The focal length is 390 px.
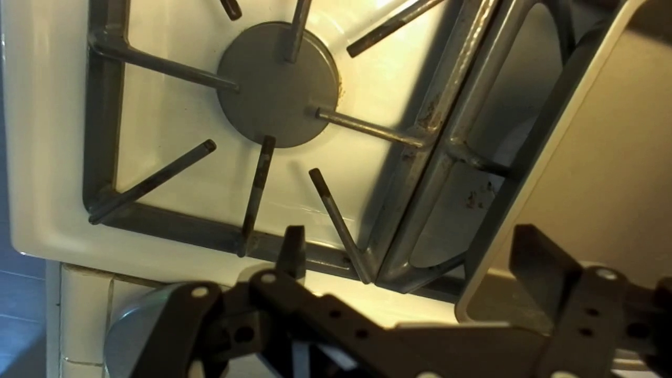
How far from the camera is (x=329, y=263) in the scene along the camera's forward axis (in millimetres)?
317

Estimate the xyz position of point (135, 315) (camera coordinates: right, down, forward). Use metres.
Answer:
(-0.155, 0.094, 0.294)

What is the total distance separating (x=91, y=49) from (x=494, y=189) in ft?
1.018

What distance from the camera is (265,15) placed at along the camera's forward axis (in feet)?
0.798

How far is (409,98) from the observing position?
278mm

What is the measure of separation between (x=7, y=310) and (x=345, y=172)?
5.721ft

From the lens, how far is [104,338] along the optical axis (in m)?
0.333

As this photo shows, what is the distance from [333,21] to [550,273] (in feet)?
0.647

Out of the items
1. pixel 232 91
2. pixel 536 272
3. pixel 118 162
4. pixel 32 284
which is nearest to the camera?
pixel 536 272

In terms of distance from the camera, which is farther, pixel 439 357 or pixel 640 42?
pixel 640 42

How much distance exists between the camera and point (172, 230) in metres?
0.293

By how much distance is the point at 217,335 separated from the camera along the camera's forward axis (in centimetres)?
10.6

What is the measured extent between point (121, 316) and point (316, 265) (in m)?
0.155

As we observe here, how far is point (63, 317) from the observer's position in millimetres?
322

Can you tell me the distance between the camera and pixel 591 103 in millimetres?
272

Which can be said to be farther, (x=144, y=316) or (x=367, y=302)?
(x=367, y=302)

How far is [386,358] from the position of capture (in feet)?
0.246

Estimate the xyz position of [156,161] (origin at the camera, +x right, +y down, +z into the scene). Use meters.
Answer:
(-0.135, -0.022, 0.285)

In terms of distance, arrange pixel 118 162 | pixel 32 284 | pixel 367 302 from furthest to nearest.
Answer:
1. pixel 32 284
2. pixel 367 302
3. pixel 118 162

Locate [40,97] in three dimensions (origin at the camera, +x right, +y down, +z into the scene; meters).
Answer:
(-0.190, -0.060, 0.246)

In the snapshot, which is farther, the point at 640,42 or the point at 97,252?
the point at 97,252

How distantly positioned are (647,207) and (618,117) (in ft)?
0.264

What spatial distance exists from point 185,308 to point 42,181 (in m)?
0.243
